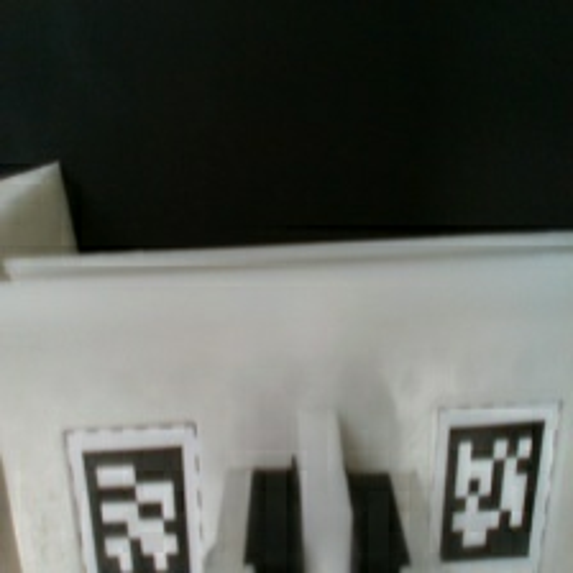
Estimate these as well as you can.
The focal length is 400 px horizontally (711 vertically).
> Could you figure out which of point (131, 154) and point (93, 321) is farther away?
Point (131, 154)
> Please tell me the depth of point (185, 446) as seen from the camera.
11.0 centimeters
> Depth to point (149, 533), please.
11.5 centimeters
